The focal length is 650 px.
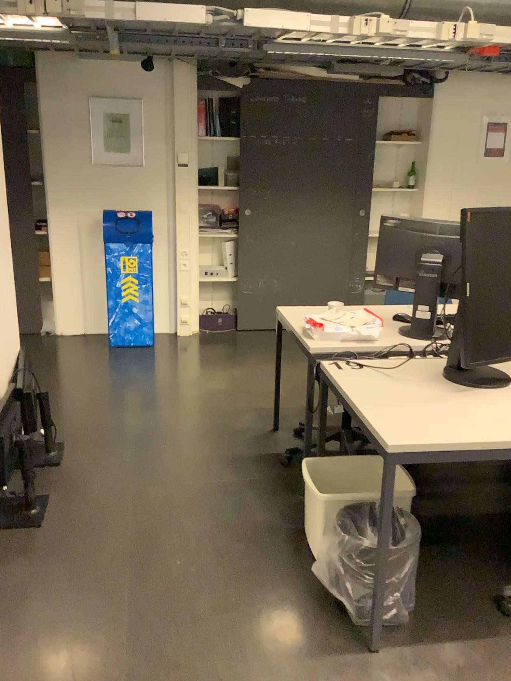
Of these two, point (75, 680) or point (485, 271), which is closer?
point (75, 680)

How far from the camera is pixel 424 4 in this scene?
3.52 meters

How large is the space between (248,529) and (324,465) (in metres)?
0.43

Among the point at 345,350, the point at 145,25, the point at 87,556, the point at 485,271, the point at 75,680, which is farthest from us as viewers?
the point at 145,25

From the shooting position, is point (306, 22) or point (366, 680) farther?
point (306, 22)

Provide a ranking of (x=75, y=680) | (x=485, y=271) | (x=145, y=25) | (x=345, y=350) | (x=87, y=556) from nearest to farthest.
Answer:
1. (x=75, y=680)
2. (x=485, y=271)
3. (x=87, y=556)
4. (x=345, y=350)
5. (x=145, y=25)

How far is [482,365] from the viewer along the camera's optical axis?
7.75 feet

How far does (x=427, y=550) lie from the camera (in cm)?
264

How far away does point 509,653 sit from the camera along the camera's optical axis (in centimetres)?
208

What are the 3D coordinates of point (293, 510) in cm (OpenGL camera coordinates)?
(18, -78, -293)

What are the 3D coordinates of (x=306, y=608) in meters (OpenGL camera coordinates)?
(0.18, -0.94, -2.27)

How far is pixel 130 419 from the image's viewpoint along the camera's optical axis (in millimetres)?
3879

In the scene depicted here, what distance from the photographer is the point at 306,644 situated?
209 cm

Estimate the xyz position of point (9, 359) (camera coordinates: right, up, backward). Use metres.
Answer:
(-1.12, -0.09, -2.94)

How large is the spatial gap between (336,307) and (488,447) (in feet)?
5.10

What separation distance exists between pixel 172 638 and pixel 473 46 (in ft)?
10.6

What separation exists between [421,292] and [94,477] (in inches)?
72.2

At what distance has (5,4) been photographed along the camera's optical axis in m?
3.11

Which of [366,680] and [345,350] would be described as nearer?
[366,680]

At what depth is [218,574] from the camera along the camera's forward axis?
2.45 m

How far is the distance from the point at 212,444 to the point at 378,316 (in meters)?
1.16

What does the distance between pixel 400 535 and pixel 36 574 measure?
4.41 feet

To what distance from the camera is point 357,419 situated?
2123 millimetres
